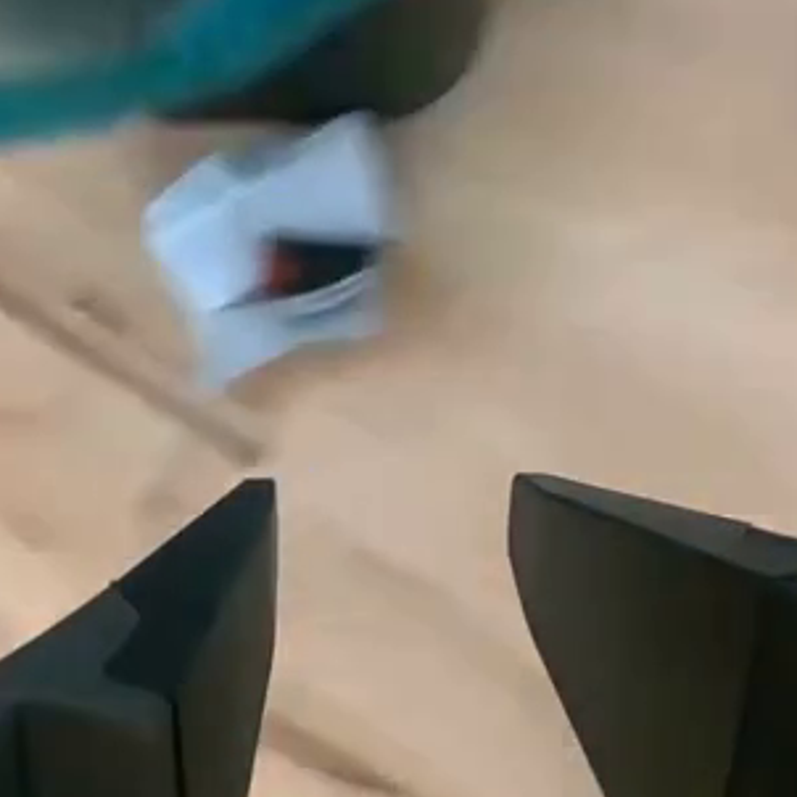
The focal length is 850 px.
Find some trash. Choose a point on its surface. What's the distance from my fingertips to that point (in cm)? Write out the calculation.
Where the fingertips would meet: pixel (394, 507), depth ≈ 10.9 cm
Trash: pixel (270, 228), depth ≈ 27.7 cm
Ahead = object depth - fingertip depth = 27.7 - 10.9 = 16.8 cm
Right of the fingertips ≈ -2.4 cm
Down from the fingertips ≈ -6.2 cm
Distance = √(ahead² + right² + down²) = √(16.8² + (-2.4)² + (-6.2)²) = 18.1 cm
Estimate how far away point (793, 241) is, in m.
0.251
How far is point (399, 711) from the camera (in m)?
0.263
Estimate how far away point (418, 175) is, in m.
0.287
